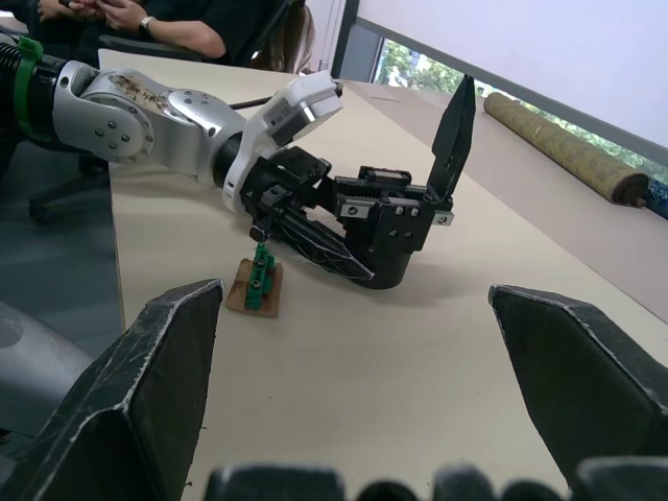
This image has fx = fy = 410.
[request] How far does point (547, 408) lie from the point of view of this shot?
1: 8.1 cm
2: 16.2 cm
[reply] 1
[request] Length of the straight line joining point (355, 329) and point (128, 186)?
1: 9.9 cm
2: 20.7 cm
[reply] 2
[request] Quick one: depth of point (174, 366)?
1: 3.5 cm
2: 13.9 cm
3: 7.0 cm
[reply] 3
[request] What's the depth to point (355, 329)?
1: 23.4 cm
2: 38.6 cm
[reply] 1
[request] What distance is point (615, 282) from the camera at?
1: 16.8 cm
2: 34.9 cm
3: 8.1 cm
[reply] 2
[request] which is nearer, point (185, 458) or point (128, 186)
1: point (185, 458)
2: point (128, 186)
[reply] 1
